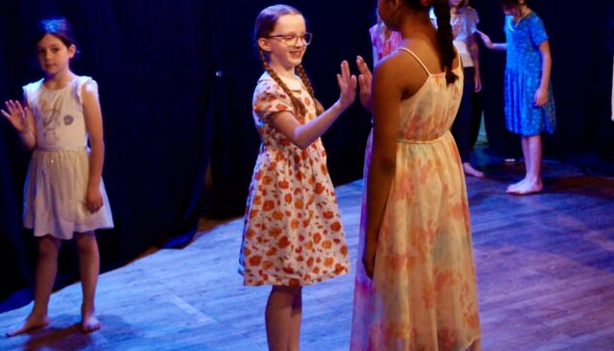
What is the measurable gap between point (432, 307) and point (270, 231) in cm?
73

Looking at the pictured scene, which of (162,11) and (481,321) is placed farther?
(162,11)

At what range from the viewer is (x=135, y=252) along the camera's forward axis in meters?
5.30

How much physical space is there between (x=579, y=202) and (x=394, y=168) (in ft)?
11.8

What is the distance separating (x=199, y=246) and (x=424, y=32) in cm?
306

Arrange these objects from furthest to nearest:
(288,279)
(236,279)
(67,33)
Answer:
(236,279), (67,33), (288,279)

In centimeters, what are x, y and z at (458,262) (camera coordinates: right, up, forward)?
(44, -25, 279)

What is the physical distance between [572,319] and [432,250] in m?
1.51

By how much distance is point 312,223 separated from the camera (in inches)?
130

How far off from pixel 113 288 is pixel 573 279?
2.23 m

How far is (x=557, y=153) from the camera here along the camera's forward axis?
7.40 m

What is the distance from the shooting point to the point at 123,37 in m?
5.22

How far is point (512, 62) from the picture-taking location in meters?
6.33

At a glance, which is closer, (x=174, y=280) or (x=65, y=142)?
(x=65, y=142)

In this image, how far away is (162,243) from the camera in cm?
554

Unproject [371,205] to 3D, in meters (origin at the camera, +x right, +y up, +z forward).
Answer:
(0.18, -0.08, 2.71)

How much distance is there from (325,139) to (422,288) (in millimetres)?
4113

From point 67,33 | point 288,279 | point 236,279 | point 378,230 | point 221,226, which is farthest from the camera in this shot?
point 221,226

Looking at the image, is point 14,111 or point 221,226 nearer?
point 14,111

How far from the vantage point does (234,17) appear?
5.95m

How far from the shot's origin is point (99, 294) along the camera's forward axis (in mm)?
4679

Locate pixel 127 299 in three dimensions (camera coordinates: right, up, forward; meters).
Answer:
(-0.86, -0.60, 4.56)

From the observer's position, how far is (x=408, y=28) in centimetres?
266
